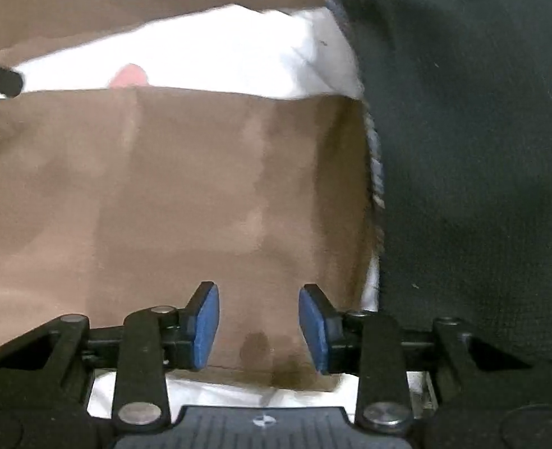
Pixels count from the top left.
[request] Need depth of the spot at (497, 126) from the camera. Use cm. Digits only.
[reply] 15
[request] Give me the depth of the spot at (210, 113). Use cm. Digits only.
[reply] 29
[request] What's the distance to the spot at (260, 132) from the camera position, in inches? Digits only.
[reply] 11
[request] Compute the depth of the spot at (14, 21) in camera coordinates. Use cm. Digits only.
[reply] 43
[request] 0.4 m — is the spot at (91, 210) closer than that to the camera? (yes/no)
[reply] yes
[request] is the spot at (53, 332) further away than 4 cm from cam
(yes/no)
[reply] yes
